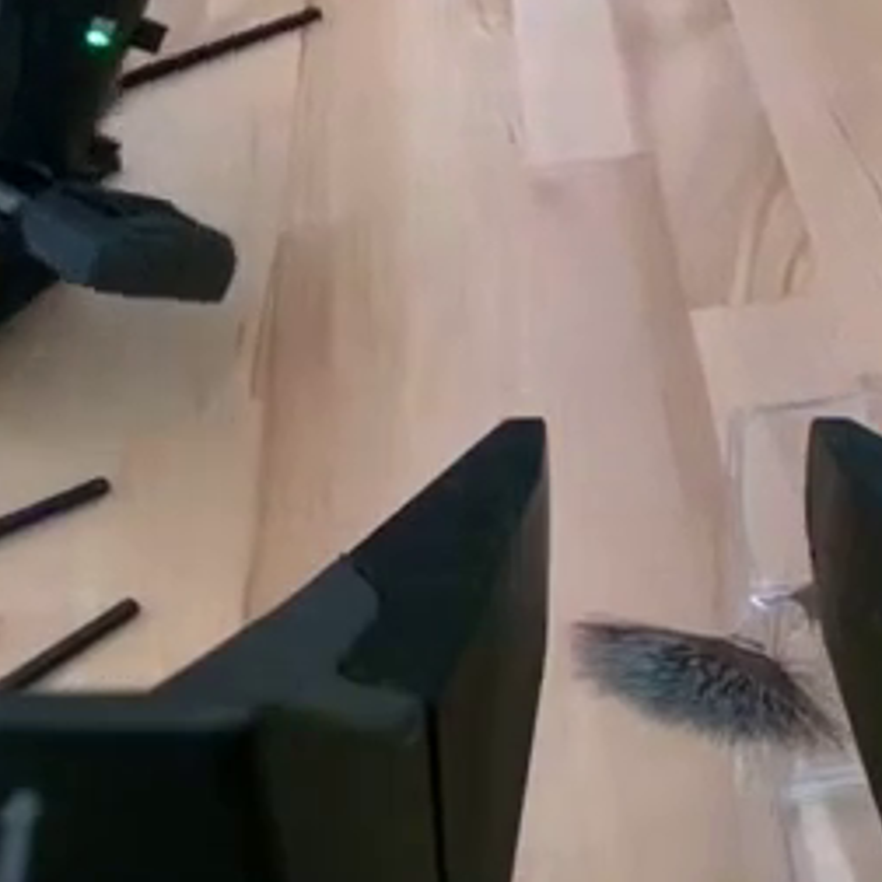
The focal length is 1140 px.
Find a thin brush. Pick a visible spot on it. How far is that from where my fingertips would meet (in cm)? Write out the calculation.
Where the fingertips would meet: pixel (684, 478), depth ≈ 11.0 cm
Thin brush: pixel (698, 684), depth ≈ 29.2 cm
Forward = object depth - fingertip depth = 29.2 - 11.0 = 18.2 cm
Right of the fingertips ≈ 2.1 cm
Down from the fingertips ≈ 8.5 cm
Distance = √(forward² + right² + down²) = √(18.2² + 2.1² + 8.5²) = 20.2 cm
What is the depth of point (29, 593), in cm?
32.4
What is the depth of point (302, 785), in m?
0.040
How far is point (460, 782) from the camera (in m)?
0.065
